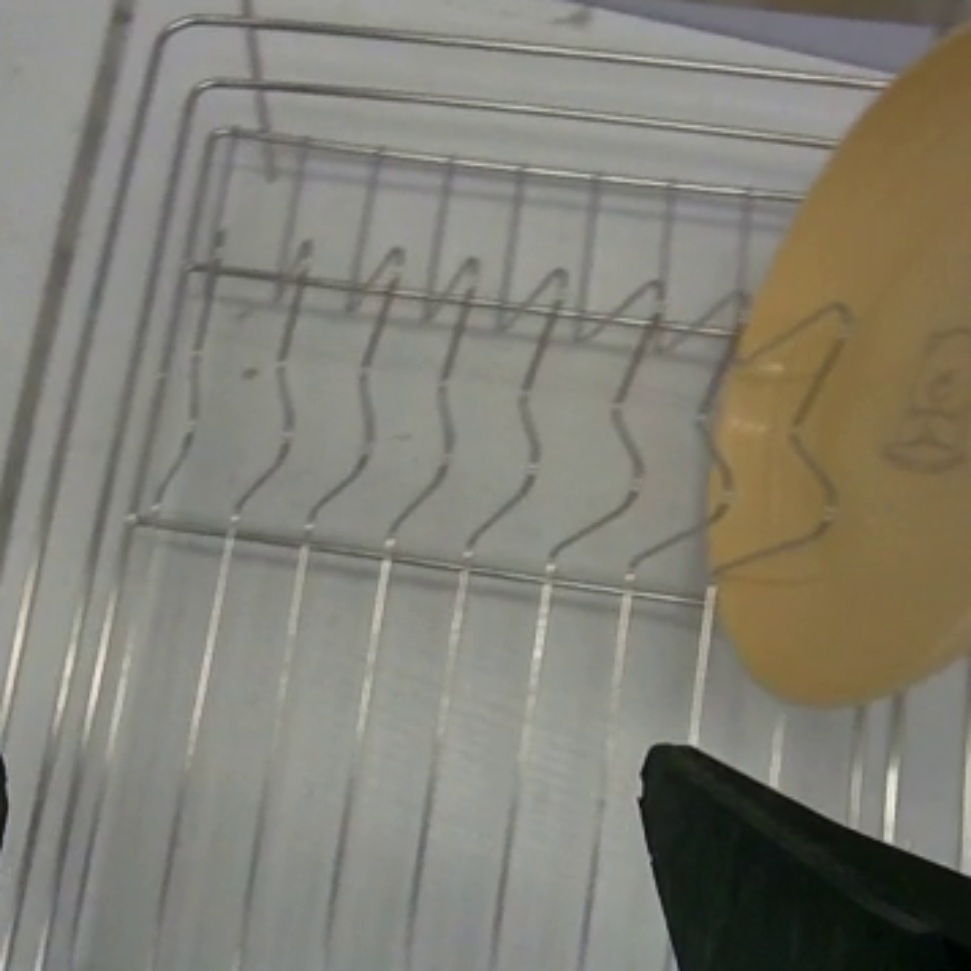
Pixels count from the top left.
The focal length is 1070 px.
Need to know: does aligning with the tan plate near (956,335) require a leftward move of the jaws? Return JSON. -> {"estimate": false}
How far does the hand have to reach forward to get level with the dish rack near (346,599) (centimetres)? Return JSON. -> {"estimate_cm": 20.2}
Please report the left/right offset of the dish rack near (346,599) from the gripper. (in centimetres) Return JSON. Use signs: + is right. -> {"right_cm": 1.0}
